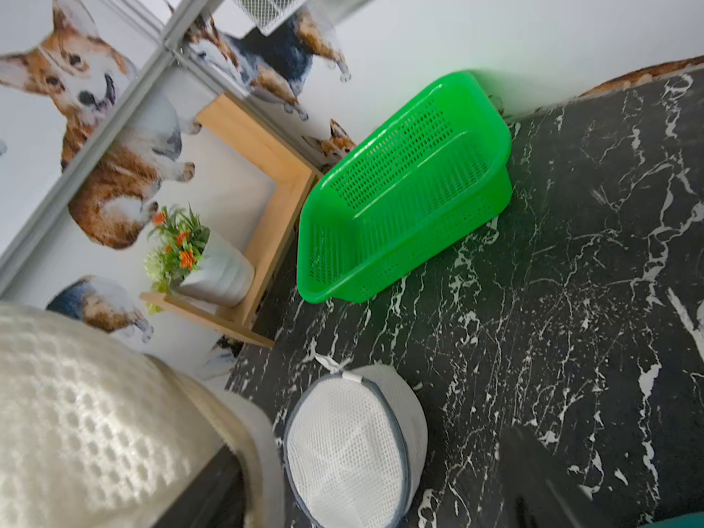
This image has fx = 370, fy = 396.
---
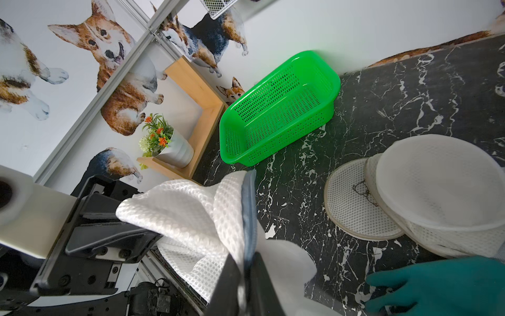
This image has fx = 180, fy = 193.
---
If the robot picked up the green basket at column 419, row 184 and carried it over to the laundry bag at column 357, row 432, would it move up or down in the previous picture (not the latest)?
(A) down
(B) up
A

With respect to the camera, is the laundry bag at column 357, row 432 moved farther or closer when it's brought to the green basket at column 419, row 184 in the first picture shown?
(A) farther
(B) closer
A

